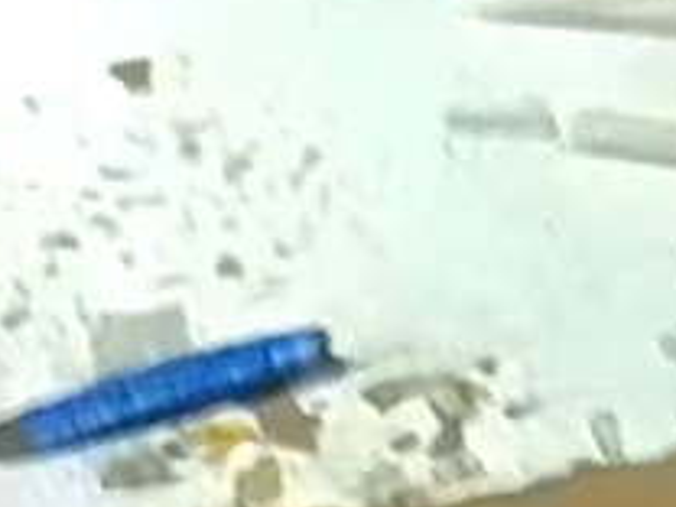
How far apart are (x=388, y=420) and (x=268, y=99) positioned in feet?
0.582

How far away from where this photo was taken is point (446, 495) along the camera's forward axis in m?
0.556

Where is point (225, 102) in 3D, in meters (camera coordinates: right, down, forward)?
(-0.043, -0.057, 0.712)

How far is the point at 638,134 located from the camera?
674mm

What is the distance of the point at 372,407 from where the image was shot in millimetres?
583

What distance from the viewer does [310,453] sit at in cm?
57.8

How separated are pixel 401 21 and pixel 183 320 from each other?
186mm

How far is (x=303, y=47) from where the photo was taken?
0.738 metres

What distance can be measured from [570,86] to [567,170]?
46 millimetres

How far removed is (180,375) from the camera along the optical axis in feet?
1.924

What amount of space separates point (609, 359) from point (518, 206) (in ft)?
0.264

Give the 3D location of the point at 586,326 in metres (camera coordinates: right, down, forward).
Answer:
(0.080, 0.024, 0.609)

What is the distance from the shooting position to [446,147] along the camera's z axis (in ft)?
2.227

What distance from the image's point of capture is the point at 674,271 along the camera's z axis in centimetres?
62.1

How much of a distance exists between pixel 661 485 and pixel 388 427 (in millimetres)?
85

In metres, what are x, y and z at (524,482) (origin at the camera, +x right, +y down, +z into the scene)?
(0.056, 0.068, 0.558)

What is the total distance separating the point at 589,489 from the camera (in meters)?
0.555
